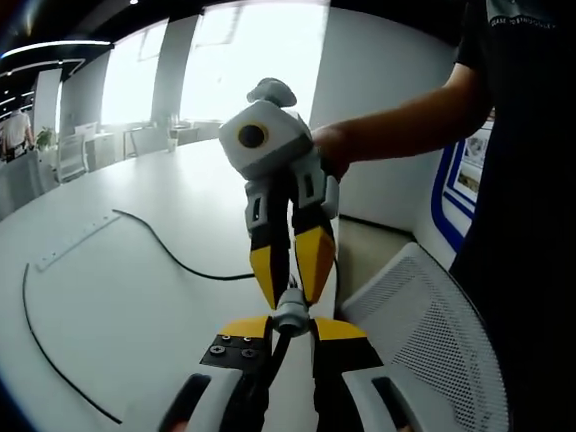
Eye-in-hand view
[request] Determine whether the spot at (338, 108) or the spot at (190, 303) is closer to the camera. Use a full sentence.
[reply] For the spot at (338, 108) versus the spot at (190, 303), closer to the camera is the spot at (190, 303).
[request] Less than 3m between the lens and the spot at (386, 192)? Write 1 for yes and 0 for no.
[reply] 1
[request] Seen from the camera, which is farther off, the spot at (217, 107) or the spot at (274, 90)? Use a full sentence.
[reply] As for the spot at (217, 107) and the spot at (274, 90), the farther away is the spot at (217, 107).
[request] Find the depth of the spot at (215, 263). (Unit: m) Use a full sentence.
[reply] Along the camera's viewing axis, the spot at (215, 263) is 0.38m out.
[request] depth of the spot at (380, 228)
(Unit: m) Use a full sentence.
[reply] The depth of the spot at (380, 228) is 2.56m.
